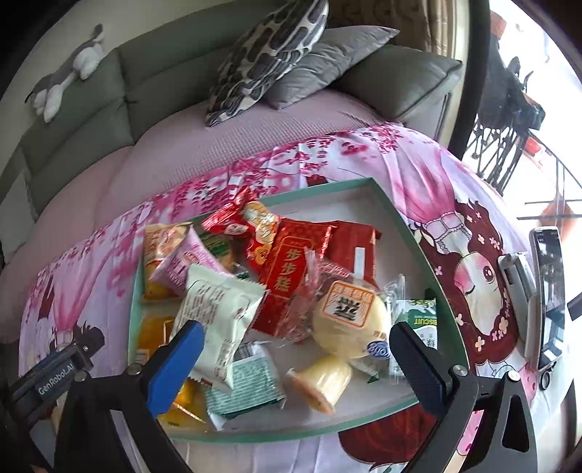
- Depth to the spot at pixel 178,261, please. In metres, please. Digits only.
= 0.171
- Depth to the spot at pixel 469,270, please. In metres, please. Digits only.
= 0.186
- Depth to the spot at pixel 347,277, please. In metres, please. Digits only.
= 0.154
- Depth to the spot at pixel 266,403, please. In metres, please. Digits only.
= 0.133
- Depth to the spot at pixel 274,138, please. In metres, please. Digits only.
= 0.366
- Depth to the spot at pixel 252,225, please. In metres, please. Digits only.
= 0.194
